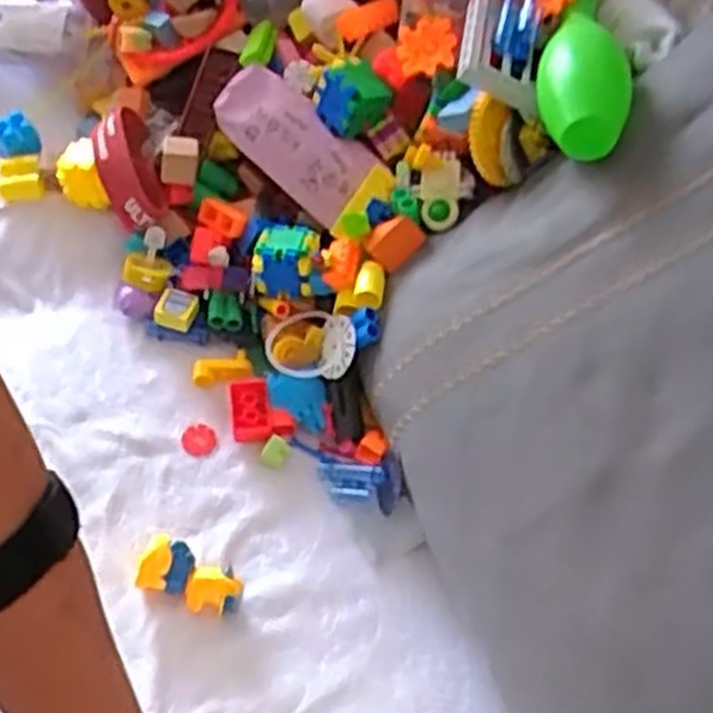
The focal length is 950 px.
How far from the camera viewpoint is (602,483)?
1.977ft

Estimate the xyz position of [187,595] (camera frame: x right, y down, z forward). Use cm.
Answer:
(-12.6, 17.7, 69.6)

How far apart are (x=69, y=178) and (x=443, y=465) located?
0.45 metres

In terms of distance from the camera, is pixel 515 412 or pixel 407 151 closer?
pixel 515 412

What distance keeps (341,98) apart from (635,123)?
0.784 ft

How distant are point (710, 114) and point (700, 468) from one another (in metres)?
0.26

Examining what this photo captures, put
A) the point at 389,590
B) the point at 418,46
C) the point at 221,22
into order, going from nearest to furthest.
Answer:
the point at 389,590, the point at 418,46, the point at 221,22

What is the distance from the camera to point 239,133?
33.23 inches

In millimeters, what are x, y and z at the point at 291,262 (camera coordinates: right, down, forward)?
(-56, -78, 793)

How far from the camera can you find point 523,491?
62.7 cm

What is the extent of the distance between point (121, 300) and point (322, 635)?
346 mm

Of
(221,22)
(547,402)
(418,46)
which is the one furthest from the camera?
(221,22)

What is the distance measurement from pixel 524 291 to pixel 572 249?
4.4 cm

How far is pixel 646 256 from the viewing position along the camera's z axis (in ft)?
2.15

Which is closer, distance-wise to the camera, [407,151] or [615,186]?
[615,186]

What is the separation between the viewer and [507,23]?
2.490ft

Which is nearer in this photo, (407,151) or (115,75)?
(407,151)

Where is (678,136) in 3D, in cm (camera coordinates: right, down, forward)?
(22.6, -15.5, 69.4)

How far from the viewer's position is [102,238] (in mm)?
870

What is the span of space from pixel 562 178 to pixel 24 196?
1.622ft

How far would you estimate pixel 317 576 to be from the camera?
0.73m

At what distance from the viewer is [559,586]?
1.958 feet

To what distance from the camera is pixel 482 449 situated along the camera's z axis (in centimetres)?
65.9
